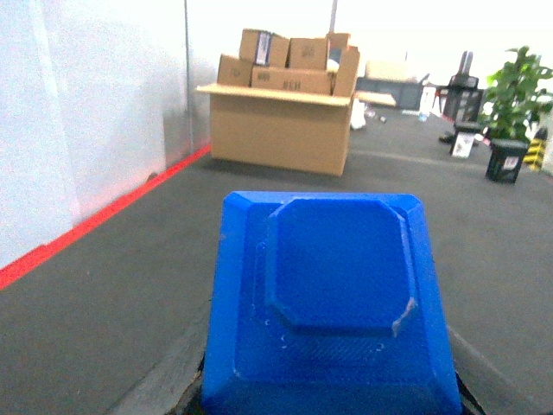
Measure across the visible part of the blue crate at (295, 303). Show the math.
Real span ≈ 4.3 cm
Edges: (212, 303), (440, 303)
Apparent span = 440 - 212 = 228 px
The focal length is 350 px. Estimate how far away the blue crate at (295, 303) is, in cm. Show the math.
Distance = focal length · real span / apparent span = 350 · 4.3 / 228 = 6.6 cm
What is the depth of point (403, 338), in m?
0.063
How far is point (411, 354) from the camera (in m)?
0.062
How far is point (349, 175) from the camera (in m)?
1.184
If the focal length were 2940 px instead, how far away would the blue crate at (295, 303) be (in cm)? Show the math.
Distance = focal length · real span / apparent span = 2940 · 4.3 / 228 = 55.4 cm
